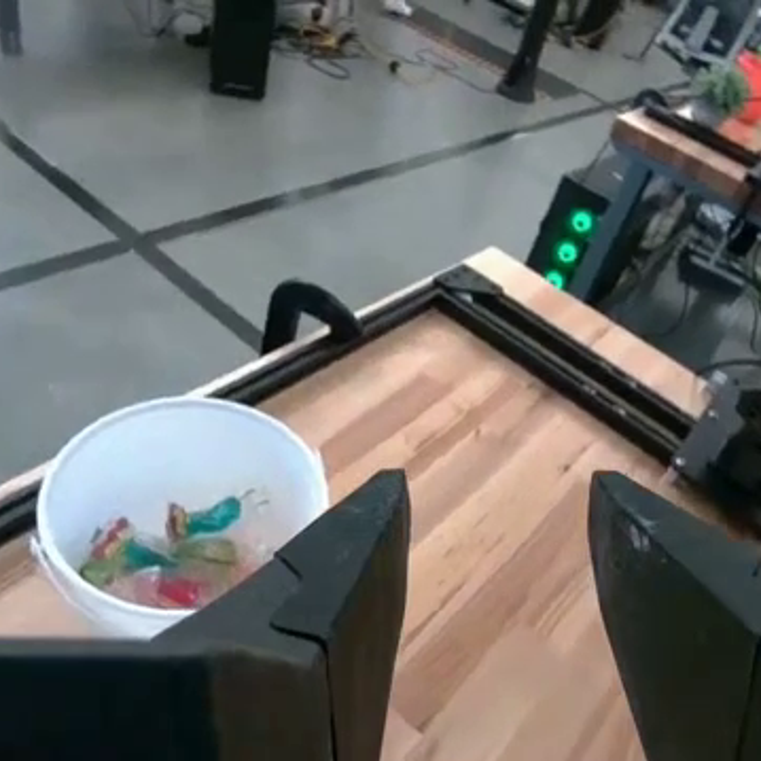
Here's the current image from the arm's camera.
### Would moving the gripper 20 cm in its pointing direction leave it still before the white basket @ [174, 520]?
Yes

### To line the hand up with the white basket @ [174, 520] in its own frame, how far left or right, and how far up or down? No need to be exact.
Move 7 in left and 6 in down.

